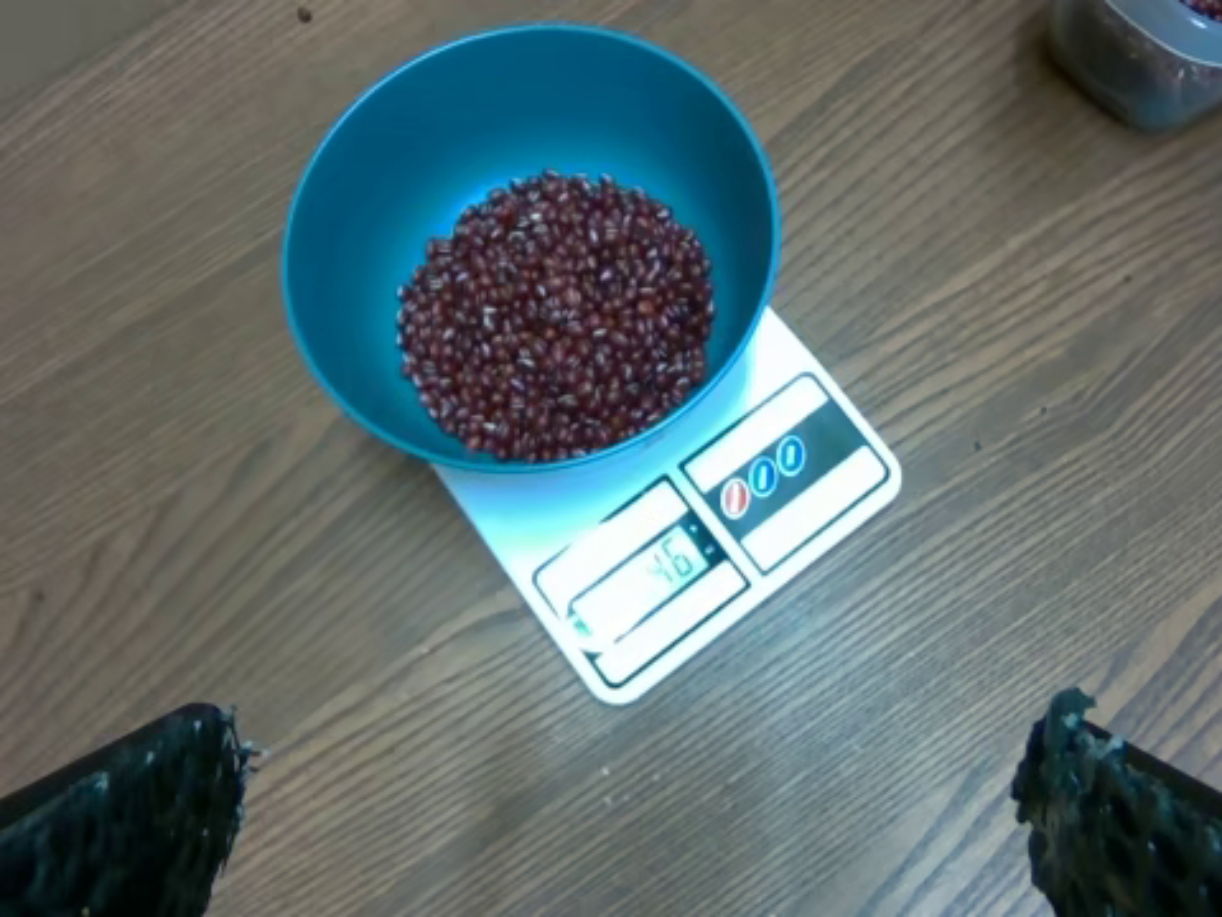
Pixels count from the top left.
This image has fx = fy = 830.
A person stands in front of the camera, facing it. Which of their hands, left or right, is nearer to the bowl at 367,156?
right

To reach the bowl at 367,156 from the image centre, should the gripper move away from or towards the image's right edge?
away from

